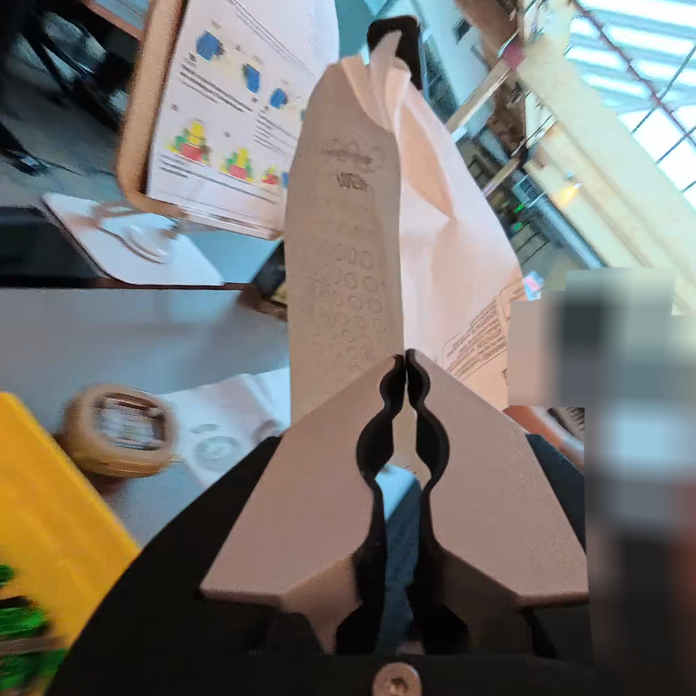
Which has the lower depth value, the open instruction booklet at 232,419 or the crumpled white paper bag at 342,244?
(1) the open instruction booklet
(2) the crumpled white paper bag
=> (2)
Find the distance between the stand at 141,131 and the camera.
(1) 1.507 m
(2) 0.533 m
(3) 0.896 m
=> (2)
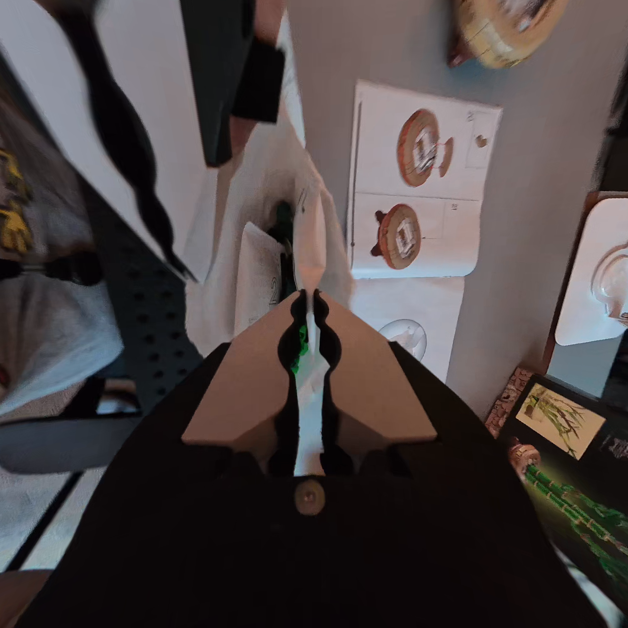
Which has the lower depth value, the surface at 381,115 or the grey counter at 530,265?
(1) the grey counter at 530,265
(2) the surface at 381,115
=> (2)
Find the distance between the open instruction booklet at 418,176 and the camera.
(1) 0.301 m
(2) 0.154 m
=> (1)
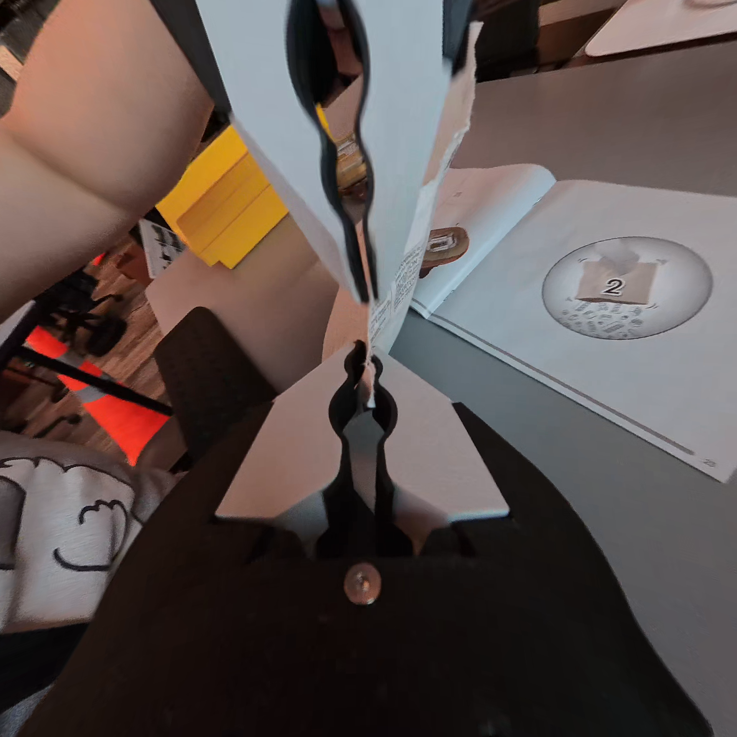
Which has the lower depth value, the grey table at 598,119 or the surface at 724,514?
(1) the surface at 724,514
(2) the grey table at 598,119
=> (1)
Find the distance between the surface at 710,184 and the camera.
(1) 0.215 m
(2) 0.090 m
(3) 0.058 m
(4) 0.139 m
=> (1)
